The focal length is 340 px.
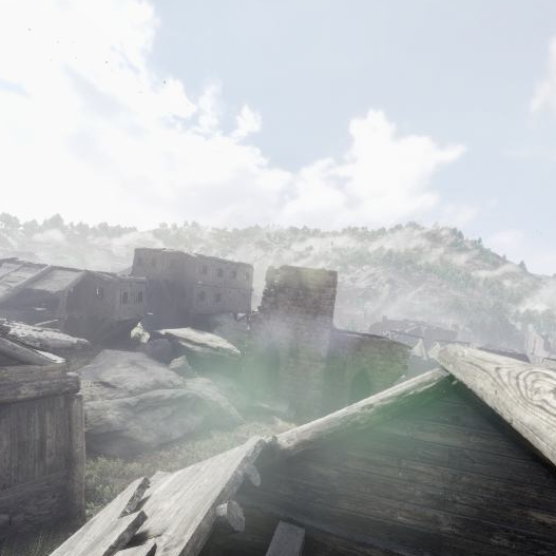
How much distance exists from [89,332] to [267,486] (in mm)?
25185

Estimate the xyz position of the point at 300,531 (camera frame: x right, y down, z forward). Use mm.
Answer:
(316, 3576, 4514)

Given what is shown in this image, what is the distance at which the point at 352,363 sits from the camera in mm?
24575

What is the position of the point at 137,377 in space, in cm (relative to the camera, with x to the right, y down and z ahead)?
(-744, 540, 1816)

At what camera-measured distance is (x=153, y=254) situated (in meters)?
35.4

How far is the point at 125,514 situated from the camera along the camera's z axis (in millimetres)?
4138

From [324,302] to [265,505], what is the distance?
19618 mm

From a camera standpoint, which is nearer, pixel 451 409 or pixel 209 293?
pixel 451 409

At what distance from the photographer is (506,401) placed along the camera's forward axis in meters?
2.04

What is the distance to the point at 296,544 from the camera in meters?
4.26

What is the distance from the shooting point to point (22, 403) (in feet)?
27.4

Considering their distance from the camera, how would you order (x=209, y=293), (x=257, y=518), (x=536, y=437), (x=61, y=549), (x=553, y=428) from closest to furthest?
(x=553, y=428) → (x=536, y=437) → (x=61, y=549) → (x=257, y=518) → (x=209, y=293)

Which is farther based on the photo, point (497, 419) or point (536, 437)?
point (497, 419)

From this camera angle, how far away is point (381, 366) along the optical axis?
2420 centimetres

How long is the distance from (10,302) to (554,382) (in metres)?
28.8

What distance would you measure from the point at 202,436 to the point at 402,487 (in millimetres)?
14077

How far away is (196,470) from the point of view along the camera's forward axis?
502 centimetres

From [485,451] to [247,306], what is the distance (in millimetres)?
38055

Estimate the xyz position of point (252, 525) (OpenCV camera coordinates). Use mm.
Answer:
(-380, 3807, 4951)

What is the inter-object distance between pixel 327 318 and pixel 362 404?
63.5 ft

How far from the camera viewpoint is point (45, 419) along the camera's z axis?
8697 mm

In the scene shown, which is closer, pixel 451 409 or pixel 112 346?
pixel 451 409

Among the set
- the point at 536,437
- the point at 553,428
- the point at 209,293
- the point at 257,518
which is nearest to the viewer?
the point at 553,428
